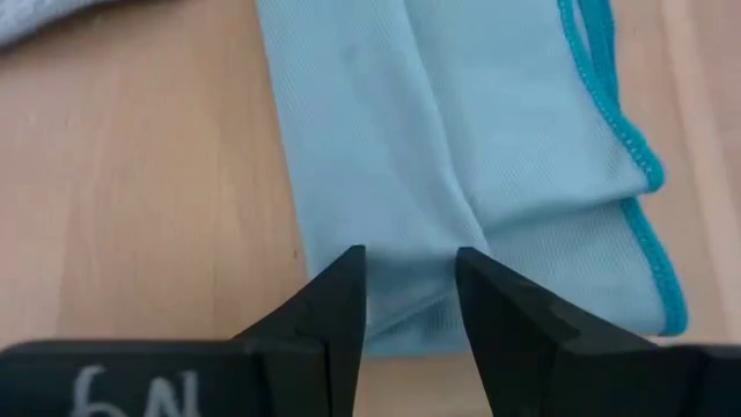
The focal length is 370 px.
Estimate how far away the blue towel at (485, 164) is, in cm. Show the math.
Actual size ≈ 12.2 cm
Endpoints: (292, 181), (650, 151)
Size in the image = √((650 − 292)² + (181 − 151)²) = 359 px
Depth = focal length × actual size ÷ size in the image = 370 × 12.2 ÷ 359 = 12.6 cm
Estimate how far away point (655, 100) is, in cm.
14.3
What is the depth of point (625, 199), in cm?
12.6
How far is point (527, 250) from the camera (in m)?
0.12
